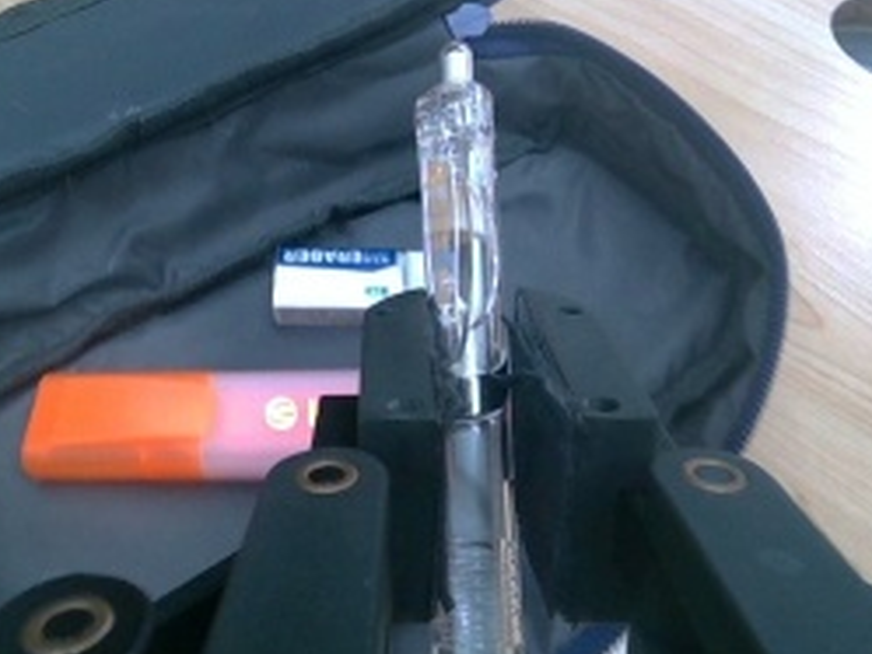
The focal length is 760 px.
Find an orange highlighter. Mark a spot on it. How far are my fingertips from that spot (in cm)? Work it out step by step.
Where the fingertips would meet: at (465, 354), depth ≈ 11.2 cm
Orange highlighter: at (173, 424), depth ≈ 16.7 cm
Forward = object depth − fingertip depth = 16.7 − 11.2 = 5.5 cm
Right of the fingertips ≈ -6.0 cm
Down from the fingertips ≈ 1.9 cm
Straight-line distance = √(forward² + right² + down²) = √(5.5² + (-6.0)² + 1.9²) = 8.4 cm
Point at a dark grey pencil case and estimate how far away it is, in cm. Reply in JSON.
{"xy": [190, 117], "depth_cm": 19.6}
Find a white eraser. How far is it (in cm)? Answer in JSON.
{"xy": [348, 278], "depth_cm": 19.3}
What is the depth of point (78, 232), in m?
0.19
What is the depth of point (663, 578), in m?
0.07
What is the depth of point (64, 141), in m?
0.19
